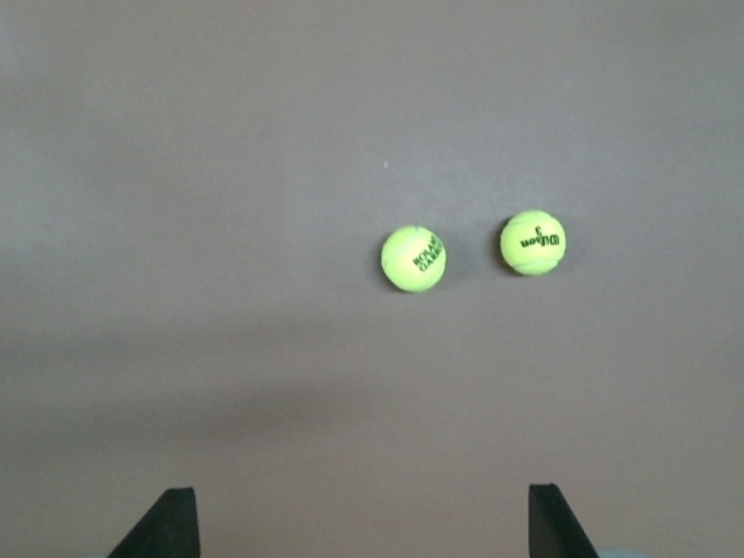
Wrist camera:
> Compared with the Wilson ball at (533, 242), which side is the inner ball at (412, 258) on in the image, left or right?
left
> In the camera frame, which vertical direction should the end effector take to avoid the inner ball at (412, 258): down or up?
down
> Looking at this image, if the gripper moves 60 cm forward, will the fingertips stop short of the Wilson ball at (533, 242)?
no
